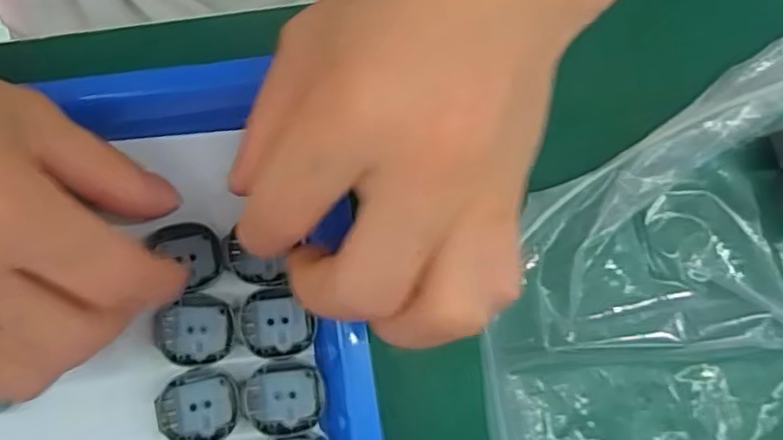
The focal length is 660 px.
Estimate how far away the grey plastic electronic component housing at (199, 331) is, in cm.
23.6
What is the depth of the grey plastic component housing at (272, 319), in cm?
23.6
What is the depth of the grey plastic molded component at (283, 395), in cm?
23.1
